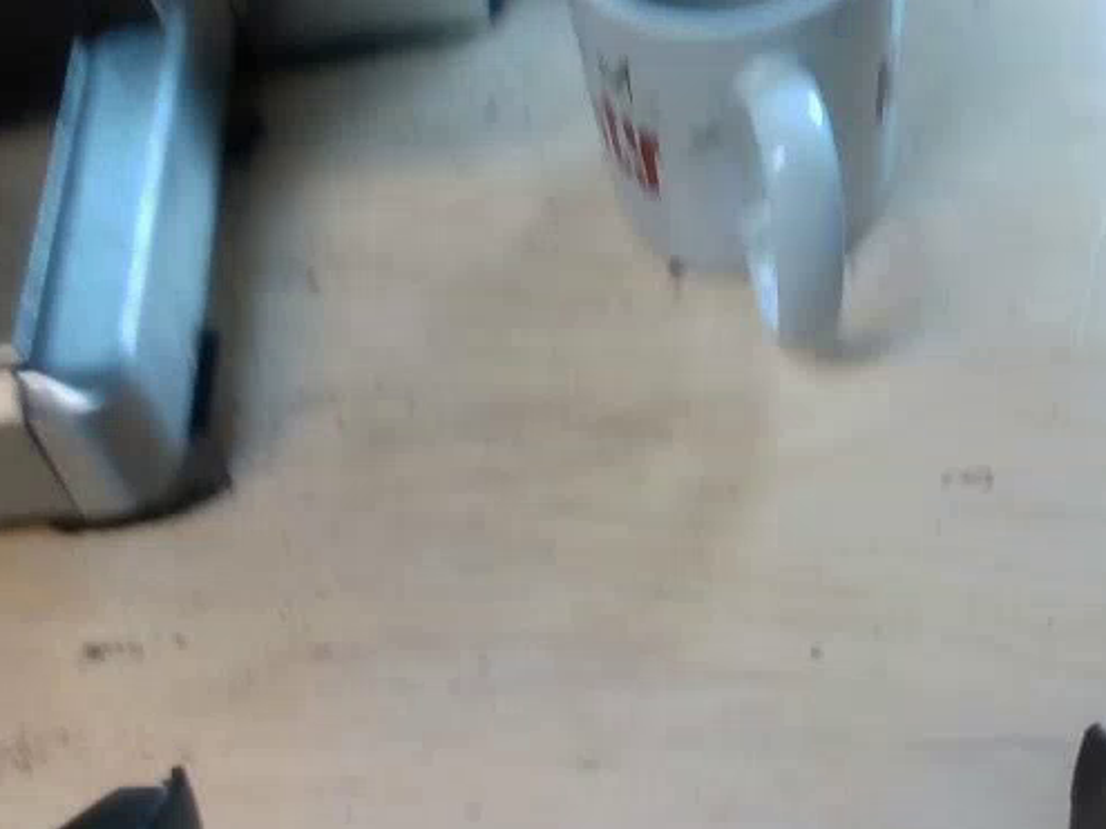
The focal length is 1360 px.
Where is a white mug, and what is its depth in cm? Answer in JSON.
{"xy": [742, 110], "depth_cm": 32.3}
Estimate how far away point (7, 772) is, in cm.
35.5
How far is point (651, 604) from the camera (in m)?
0.349
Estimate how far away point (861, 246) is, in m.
0.390
